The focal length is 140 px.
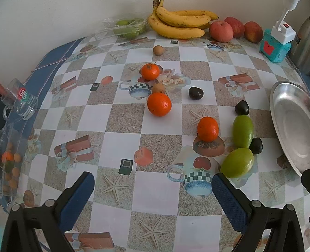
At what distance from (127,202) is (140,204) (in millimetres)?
20

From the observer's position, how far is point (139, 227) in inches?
6.49

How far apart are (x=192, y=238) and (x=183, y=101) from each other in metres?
0.229

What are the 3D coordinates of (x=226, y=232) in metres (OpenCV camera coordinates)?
(0.108, 0.154, 0.143)

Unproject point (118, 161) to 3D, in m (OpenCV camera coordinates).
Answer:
(-0.059, 0.057, 0.216)

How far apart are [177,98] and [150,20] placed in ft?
0.935

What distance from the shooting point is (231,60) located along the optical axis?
29.2cm

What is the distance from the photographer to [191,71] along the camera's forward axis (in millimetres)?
286

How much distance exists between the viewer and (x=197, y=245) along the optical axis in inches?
5.58

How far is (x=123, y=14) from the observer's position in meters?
0.401

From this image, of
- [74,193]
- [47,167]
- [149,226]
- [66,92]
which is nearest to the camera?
[74,193]

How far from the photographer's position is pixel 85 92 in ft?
0.980

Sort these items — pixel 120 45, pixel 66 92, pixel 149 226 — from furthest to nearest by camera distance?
pixel 120 45 → pixel 66 92 → pixel 149 226

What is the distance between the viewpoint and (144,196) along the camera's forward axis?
18.7 cm

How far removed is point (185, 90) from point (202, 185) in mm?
175

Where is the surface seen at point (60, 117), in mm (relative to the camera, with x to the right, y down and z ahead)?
(-218, -22, 277)

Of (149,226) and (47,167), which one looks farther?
(47,167)

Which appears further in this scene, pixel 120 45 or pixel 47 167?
pixel 120 45

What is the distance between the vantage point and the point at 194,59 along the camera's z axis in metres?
0.300

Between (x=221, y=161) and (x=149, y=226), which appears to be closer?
(x=149, y=226)

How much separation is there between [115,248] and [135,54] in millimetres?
419

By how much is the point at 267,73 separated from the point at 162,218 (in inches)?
15.84

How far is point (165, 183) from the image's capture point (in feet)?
0.630
